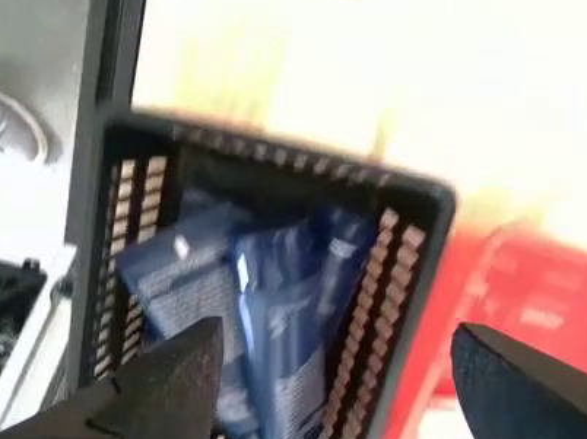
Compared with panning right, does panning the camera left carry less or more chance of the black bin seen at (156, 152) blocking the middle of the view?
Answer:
more
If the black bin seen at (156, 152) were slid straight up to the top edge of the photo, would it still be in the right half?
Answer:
no
